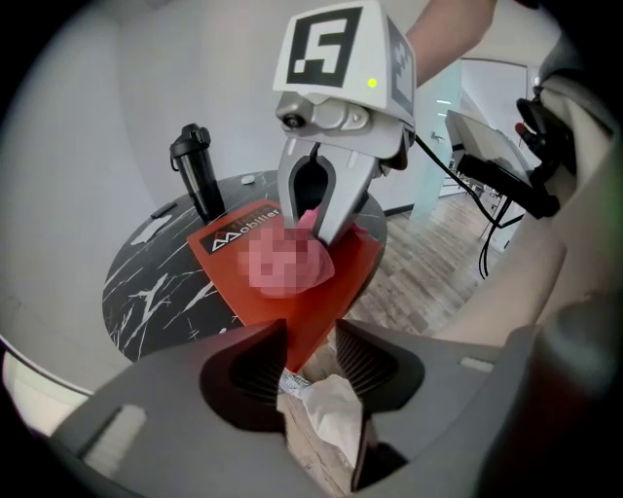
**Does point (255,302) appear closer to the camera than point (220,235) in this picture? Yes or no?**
Yes

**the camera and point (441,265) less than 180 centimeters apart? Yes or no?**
Yes

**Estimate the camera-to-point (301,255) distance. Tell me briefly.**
The range from the camera to point (301,255) is 11.7 centimeters.

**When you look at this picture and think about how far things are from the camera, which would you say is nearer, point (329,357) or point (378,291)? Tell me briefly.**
Between point (378,291) and point (329,357), the nearer to the camera turns out to be point (329,357).

